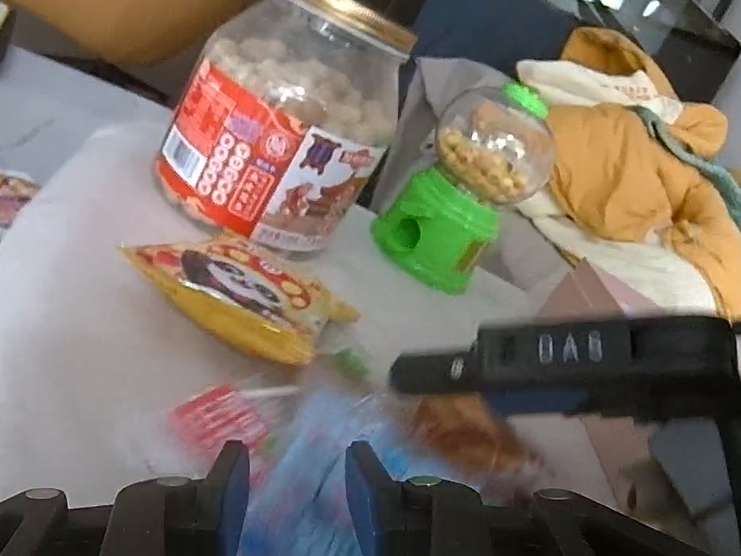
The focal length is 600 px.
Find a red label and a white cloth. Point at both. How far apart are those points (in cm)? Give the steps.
Red label: at (286, 128), depth ≈ 27.9 cm
White cloth: at (39, 359), depth ≈ 18.8 cm
Offset in the image plane ≈ 13.3 cm
Depth offset = 27.9 - 18.8 = 9.1 cm
Total distance = √(offset in the image plane² + depth offset²) = √(13.3² + 9.1²) = 16.1 cm
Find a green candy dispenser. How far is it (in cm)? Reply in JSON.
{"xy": [461, 184], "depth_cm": 38.3}
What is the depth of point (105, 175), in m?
0.306
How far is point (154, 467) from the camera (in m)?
0.179
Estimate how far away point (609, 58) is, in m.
1.294
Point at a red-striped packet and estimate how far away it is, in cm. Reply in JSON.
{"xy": [222, 415], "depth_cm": 19.8}
